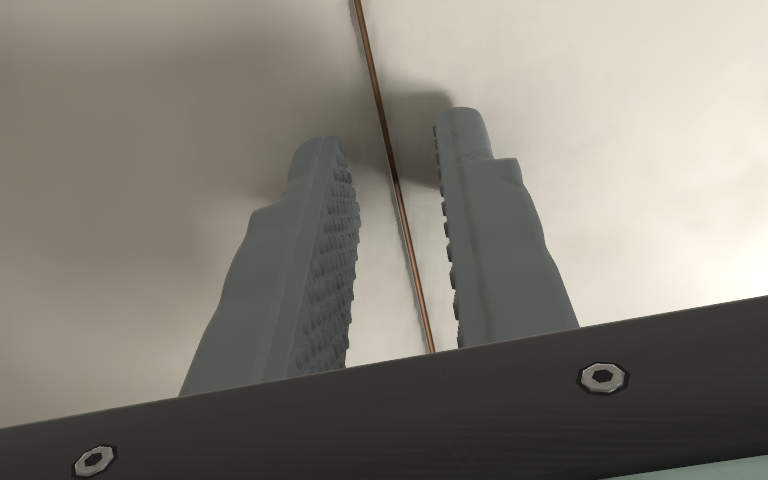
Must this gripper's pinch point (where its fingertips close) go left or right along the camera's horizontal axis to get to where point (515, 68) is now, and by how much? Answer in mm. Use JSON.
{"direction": "right", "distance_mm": 30}

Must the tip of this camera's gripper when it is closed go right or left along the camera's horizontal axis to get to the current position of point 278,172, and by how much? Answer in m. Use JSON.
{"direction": "left", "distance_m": 0.031}

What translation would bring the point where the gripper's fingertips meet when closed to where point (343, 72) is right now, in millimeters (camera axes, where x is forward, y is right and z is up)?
(3, -13, 24)

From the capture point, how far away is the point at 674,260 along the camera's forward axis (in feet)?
0.634

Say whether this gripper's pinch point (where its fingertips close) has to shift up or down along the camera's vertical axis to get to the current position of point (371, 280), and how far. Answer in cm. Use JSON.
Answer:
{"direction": "down", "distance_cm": 2.9}

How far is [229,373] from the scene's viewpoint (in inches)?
3.94

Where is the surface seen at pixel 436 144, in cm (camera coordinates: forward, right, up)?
(16.4, 1.2, 2.1)

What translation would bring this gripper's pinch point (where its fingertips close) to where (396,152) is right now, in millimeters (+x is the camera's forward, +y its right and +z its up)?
(7, 0, 4)

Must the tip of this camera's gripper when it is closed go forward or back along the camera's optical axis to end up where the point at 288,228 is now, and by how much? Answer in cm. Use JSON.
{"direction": "back", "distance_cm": 4.8}

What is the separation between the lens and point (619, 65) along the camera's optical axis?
18.2 cm

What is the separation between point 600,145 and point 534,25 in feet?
0.113

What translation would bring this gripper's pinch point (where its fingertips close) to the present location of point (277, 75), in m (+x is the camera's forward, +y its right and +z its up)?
(0.004, -0.030, 0.024)

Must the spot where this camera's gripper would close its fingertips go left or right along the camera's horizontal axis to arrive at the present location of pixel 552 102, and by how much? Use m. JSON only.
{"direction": "right", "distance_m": 0.040}

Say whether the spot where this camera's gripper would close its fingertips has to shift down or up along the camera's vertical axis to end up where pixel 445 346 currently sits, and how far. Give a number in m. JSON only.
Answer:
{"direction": "down", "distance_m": 0.048}

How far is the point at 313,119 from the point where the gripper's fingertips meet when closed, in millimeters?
26

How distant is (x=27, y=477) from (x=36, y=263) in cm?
14.7

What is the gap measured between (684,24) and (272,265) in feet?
0.396

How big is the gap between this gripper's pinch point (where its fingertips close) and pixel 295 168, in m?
0.030

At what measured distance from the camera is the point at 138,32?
0.618ft

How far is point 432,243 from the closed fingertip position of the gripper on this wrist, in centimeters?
2.5
